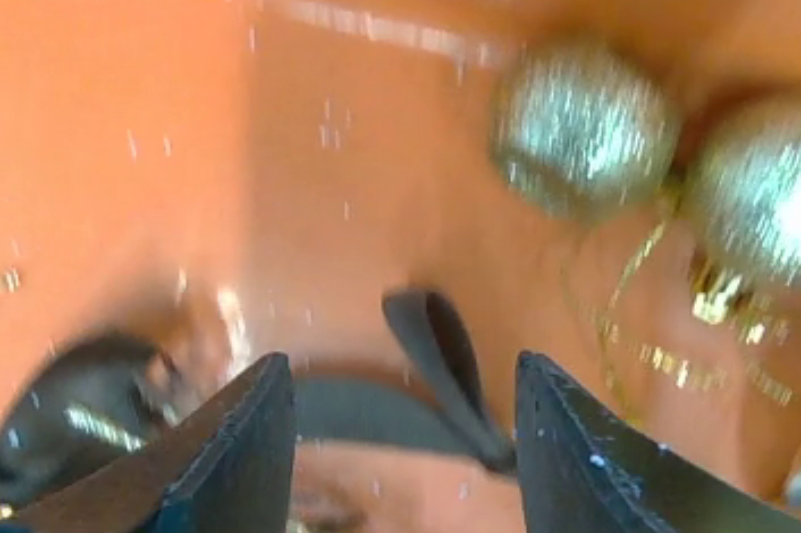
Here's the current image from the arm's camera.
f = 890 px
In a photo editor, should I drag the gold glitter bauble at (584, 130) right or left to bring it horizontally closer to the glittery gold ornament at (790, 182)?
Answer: right
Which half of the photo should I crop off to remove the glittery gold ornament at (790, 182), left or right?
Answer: right
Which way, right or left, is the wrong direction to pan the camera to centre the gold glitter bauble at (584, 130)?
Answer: left
